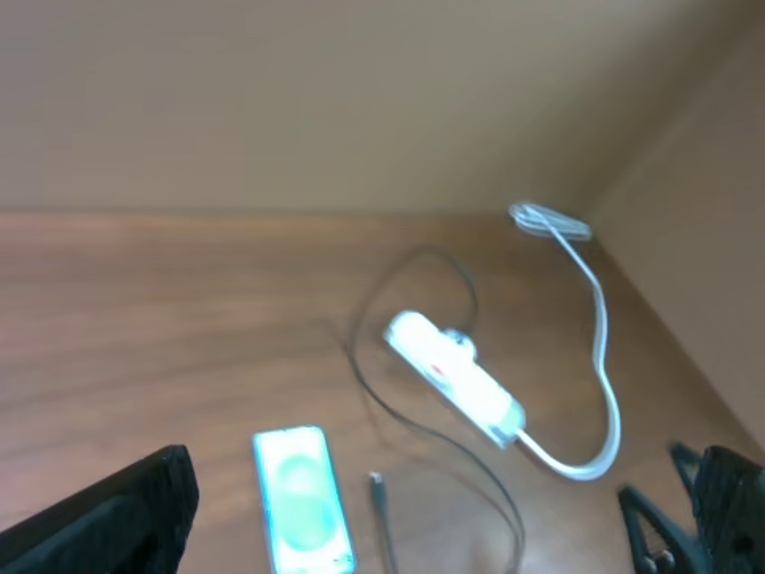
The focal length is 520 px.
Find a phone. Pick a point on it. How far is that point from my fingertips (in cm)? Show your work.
Where the fingertips would meet: pixel (445, 471), depth ≈ 9.5 cm
Phone: pixel (306, 518), depth ≈ 48.4 cm
Ahead = object depth - fingertip depth = 48.4 - 9.5 = 38.9 cm
Right of the fingertips ≈ -13.4 cm
Down from the fingertips ≈ 18.3 cm
Total distance = √(ahead² + right² + down²) = √(38.9² + (-13.4)² + 18.3²) = 45.0 cm
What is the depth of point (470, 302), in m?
0.807
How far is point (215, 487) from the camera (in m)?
0.472
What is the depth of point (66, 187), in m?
0.566
